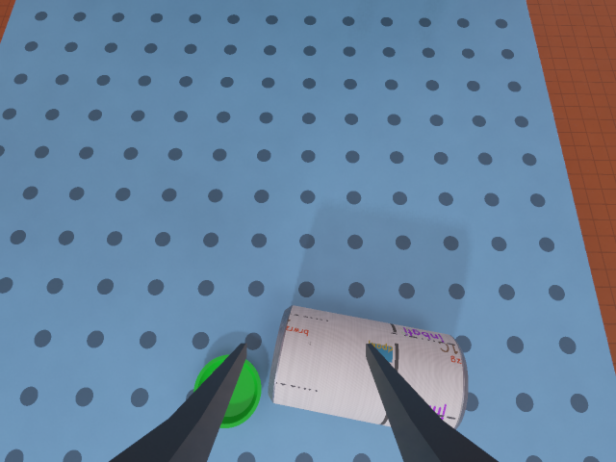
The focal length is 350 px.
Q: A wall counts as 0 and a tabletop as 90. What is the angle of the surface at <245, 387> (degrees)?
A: 90
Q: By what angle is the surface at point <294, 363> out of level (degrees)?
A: 8
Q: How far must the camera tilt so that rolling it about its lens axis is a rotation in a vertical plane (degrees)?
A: 72
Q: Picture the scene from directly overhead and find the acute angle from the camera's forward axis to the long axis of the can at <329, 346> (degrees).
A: 81
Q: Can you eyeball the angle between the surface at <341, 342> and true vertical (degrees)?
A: 66
